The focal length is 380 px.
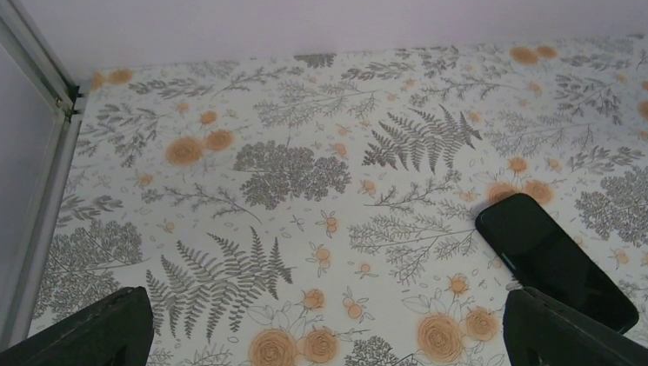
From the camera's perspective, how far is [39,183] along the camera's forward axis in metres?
0.425

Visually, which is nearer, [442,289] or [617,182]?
[442,289]

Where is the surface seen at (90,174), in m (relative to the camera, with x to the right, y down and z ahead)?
(-0.254, -0.009, 0.405)

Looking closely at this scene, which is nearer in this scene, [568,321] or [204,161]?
[568,321]

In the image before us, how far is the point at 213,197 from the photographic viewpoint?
398 mm

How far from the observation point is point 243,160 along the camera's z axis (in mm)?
425

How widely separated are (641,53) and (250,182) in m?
0.620

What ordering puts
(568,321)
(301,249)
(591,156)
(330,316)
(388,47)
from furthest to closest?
(388,47) → (591,156) → (301,249) → (330,316) → (568,321)

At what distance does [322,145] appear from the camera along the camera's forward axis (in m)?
0.442

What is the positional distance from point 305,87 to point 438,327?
323mm

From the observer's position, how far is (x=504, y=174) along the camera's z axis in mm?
434

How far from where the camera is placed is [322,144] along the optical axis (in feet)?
1.453

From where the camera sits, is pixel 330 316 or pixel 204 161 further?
pixel 204 161

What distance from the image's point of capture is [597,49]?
56.9 cm

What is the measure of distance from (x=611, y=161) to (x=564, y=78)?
5.65 inches

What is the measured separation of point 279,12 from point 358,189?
0.248 meters

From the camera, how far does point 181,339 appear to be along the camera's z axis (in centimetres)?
32.3

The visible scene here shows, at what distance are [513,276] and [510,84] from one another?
10.97 inches

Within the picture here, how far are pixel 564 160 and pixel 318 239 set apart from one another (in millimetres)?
313

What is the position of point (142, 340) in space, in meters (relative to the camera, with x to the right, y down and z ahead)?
(-0.045, 0.039, 0.092)

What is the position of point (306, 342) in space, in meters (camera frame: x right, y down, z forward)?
(-0.015, 0.138, 0.327)

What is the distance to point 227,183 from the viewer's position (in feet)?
1.339

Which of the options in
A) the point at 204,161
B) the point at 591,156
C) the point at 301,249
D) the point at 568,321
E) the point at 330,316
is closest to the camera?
the point at 568,321
